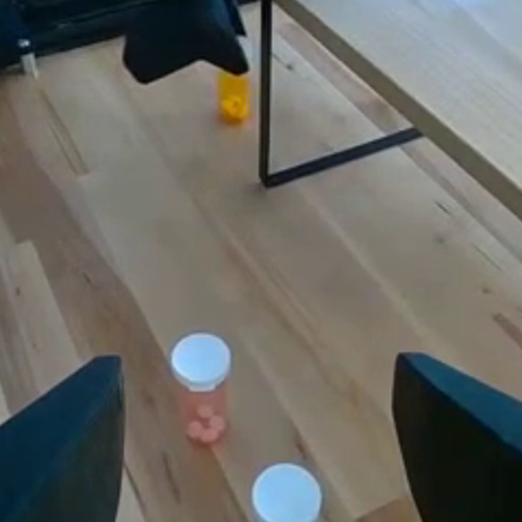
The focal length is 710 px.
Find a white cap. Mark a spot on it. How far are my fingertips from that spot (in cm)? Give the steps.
Where the fingertips would meet: at (272, 383), depth ≈ 10.9 cm
White cap: at (288, 499), depth ≈ 26.8 cm
Ahead = object depth − fingertip depth = 26.8 − 10.9 = 15.9 cm
Right of the fingertips ≈ 2.1 cm
Down from the fingertips ≈ 7.2 cm
Straight-line distance = √(ahead² + right² + down²) = √(15.9² + 2.1² + 7.2²) = 17.6 cm
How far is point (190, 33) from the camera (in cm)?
42.1
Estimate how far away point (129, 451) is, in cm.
35.3
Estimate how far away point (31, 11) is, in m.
0.630
